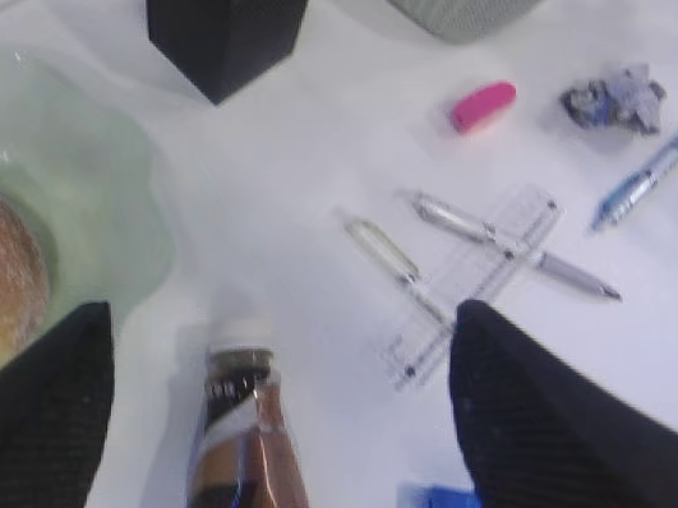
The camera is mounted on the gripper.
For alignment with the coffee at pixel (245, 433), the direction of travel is left.
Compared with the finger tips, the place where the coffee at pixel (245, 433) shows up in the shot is lower.
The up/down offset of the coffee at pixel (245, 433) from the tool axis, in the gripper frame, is 13.9 cm down.
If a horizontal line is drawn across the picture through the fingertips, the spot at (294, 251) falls above it.
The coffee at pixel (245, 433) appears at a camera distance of 28.9 cm.
